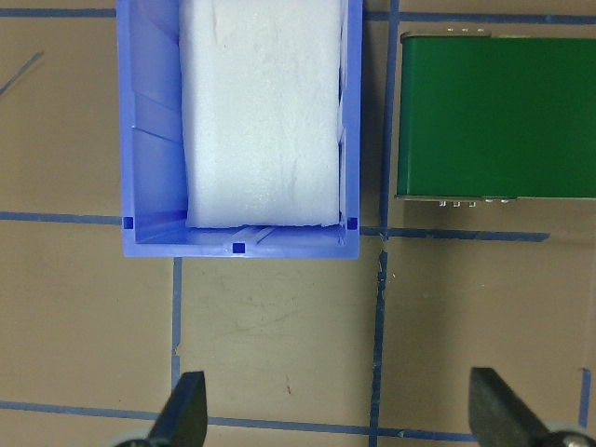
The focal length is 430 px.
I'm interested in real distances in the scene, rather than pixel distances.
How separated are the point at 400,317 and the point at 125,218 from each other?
1.038 ft

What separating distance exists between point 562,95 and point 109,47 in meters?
0.480

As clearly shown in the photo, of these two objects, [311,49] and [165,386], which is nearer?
[311,49]

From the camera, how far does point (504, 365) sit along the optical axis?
1.629 feet

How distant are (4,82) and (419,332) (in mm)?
566

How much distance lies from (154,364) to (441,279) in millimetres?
355

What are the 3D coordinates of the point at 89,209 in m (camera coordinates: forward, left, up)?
(0.510, 0.249, 0.019)

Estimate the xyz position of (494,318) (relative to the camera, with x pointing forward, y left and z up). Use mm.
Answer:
(493, -221, -107)

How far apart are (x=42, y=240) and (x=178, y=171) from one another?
204 millimetres

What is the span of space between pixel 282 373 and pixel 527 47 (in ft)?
1.401

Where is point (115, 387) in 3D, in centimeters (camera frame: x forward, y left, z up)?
(52.5, 22.6, -19.8)

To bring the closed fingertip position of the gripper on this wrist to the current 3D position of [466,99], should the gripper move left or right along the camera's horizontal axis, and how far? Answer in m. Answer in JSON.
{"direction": "right", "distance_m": 0.143}

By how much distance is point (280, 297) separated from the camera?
1.655 ft

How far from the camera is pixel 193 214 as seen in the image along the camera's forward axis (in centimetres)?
46.5

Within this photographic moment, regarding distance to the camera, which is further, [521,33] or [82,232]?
[82,232]

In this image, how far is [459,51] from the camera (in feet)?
1.320

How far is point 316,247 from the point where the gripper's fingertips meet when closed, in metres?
0.204

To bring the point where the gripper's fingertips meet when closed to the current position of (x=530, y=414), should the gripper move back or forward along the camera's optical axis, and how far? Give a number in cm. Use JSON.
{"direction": "back", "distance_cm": 4.7}

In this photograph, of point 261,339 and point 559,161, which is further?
point 261,339

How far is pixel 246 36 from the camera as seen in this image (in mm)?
453

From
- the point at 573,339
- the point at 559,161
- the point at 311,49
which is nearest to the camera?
the point at 559,161

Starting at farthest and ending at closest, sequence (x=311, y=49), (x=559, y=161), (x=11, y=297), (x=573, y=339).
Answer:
(x=11, y=297) > (x=573, y=339) > (x=311, y=49) > (x=559, y=161)

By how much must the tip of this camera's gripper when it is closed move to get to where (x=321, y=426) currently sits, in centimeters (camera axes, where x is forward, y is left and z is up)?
(35.2, -1.3, -18.2)

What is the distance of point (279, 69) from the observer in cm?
45.3

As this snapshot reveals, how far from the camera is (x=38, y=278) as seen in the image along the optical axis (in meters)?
0.520

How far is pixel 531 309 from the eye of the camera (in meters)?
0.490

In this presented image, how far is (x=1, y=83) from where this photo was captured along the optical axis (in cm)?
50.4
